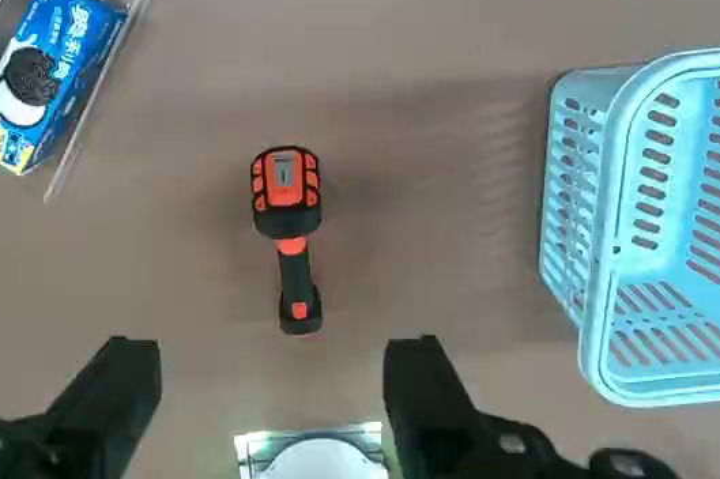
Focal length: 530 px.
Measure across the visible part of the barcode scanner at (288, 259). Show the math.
Actual span ~ 20.5 cm
Edge pixels: (284, 147), (292, 334)
Span in the image = sqrt((292 - 284)**2 + (334 - 147)**2) = 187 px
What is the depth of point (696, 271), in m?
0.60
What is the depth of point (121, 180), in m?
0.58
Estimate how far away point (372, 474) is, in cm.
69.7
